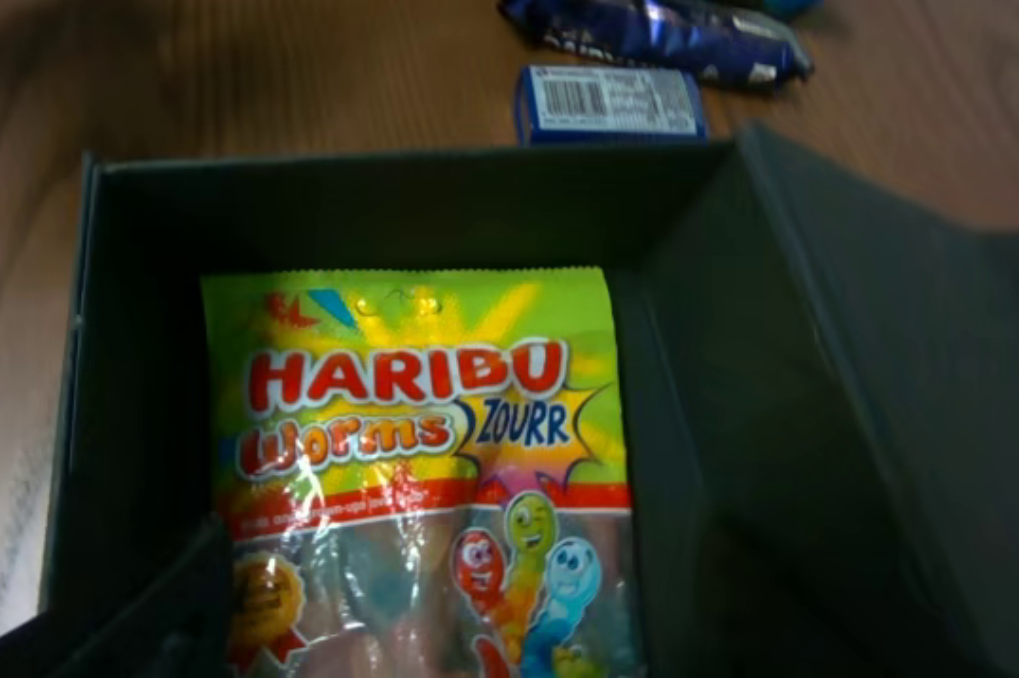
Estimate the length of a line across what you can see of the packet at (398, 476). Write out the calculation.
Actual size ≈ 13.0 cm
Edge pixels: (212, 486), (623, 466)
Size in pixels = √((623 - 212)² + (486 - 466)²) = 411 px
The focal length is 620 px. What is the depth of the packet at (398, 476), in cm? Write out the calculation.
Depth = focal length · actual size / size in pixels = 620 · 13.0 / 411 = 19.6 cm
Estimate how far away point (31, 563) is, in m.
0.19
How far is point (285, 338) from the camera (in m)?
0.20
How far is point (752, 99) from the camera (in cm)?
30.0
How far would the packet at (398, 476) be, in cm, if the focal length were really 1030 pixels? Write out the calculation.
Depth = focal length · actual size / size in pixels = 1030 · 13.0 / 411 = 32.6 cm
